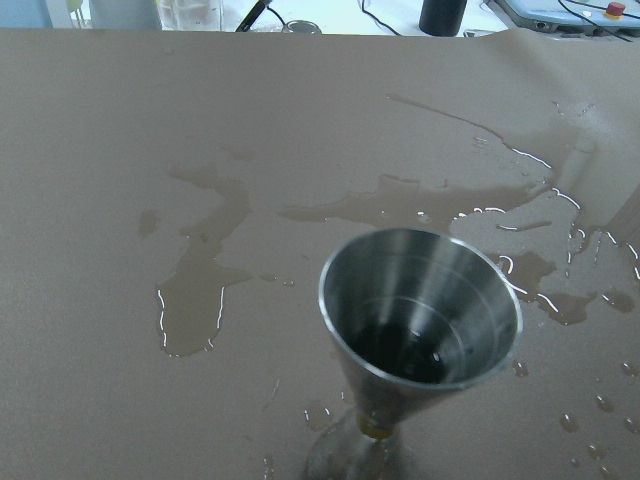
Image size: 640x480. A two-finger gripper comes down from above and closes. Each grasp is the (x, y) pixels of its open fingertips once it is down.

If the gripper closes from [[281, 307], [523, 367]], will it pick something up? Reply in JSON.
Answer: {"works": true}

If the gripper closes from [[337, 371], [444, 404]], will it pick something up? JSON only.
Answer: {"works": false, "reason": "too_narrow"}

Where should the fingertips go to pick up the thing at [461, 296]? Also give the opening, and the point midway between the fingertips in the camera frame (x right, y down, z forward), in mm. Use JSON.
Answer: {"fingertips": [[282, 313], [522, 413]], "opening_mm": 71, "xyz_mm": [21, 33, 131]}

